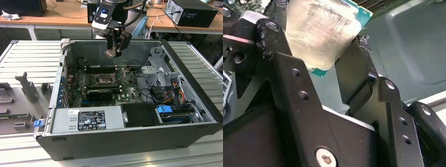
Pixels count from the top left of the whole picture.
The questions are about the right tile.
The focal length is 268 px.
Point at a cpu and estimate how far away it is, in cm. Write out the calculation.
Location: (320, 31)
Edges: (287, 10), (348, 45)
Size in the image = sqrt((348 - 287)**2 + (45 - 10)**2) = 70 px
Physical size ~ 4.0 cm
Distance = focal length * physical size / size in the image = 268 * 4.0 / 70 = 15.3 cm
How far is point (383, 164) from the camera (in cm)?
7.7
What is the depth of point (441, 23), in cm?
27.0
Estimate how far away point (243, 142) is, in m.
0.064
